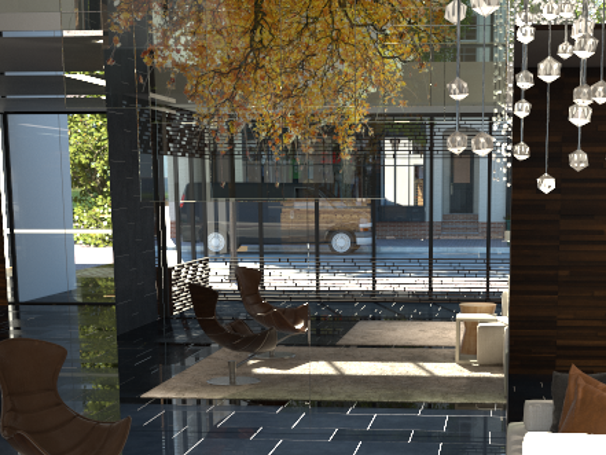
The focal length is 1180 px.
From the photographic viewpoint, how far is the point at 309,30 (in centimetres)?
741

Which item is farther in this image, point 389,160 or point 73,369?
point 73,369

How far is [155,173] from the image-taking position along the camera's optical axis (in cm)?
760

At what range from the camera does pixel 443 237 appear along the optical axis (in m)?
8.24

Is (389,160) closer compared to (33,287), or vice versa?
(389,160)

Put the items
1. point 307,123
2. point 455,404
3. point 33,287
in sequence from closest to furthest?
point 307,123
point 455,404
point 33,287

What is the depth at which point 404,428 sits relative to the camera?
27.3ft

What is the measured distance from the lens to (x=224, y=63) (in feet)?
24.6

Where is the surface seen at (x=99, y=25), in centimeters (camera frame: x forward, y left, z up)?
(762, 122, 119)

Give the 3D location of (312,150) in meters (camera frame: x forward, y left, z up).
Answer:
(7.43, -0.07, 0.45)

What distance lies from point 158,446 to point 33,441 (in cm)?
215

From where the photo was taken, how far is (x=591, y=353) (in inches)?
431

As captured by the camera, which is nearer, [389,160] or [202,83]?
[202,83]

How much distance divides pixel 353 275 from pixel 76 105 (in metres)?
2.16

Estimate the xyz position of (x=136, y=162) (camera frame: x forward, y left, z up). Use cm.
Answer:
(857, 115, 43)

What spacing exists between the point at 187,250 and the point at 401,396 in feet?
6.01

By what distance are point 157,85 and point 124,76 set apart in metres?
0.21

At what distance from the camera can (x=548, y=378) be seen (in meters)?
10.8

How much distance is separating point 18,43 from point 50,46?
0.85ft

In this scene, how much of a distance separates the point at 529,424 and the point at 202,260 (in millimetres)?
3015

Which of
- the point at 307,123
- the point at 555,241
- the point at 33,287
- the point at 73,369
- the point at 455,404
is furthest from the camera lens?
the point at 33,287

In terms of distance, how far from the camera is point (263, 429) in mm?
8496

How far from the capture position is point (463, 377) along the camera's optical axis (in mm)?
8248
